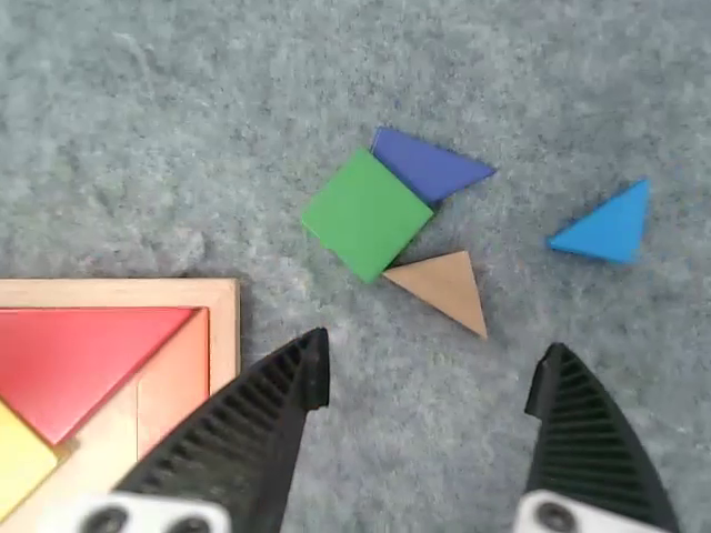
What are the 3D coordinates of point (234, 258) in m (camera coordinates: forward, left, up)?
(0.194, 0.044, 0.001)

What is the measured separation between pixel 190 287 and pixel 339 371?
0.07 meters

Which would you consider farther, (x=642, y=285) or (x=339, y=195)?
(x=642, y=285)

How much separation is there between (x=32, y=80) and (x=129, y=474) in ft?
0.58

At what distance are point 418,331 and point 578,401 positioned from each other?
0.10 meters

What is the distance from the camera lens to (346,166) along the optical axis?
183 mm

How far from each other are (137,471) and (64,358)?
0.406 ft

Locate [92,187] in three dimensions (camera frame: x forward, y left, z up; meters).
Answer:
(0.192, 0.097, 0.028)

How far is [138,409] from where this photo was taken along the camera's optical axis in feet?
0.61

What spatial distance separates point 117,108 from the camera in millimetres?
194

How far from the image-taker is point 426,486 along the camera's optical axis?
0.648ft

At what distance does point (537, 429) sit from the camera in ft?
0.65

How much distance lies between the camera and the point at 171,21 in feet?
0.64

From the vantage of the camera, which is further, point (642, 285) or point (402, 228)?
point (642, 285)

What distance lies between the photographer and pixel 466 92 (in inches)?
7.99

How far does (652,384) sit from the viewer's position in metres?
0.20

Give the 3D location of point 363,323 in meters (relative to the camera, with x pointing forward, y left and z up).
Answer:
(0.197, -0.006, -0.025)

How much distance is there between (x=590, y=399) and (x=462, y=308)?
9.4 cm

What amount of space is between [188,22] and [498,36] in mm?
123

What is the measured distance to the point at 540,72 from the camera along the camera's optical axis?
0.675ft
